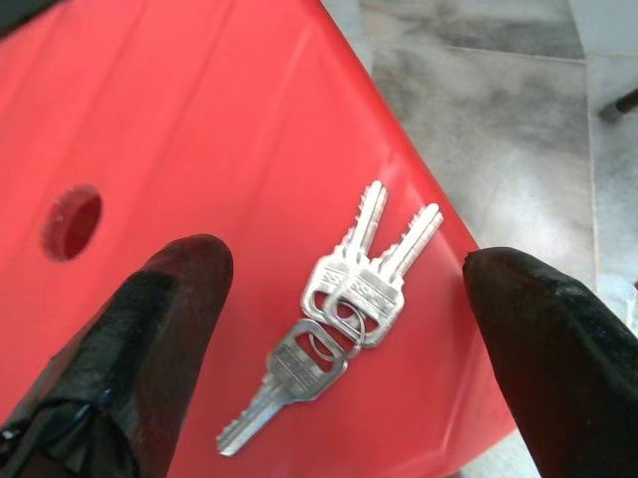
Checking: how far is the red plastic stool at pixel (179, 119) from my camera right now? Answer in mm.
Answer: Close to 150 millimetres.
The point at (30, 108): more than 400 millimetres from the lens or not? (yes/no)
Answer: no
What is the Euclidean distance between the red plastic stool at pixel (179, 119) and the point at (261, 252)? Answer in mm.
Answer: The distance is about 66 millimetres.
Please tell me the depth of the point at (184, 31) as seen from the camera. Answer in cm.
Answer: The depth is 16 centimetres.
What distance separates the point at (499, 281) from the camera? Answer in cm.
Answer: Roughly 8 centimetres.
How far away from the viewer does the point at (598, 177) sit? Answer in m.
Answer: Estimated at 0.53 metres.
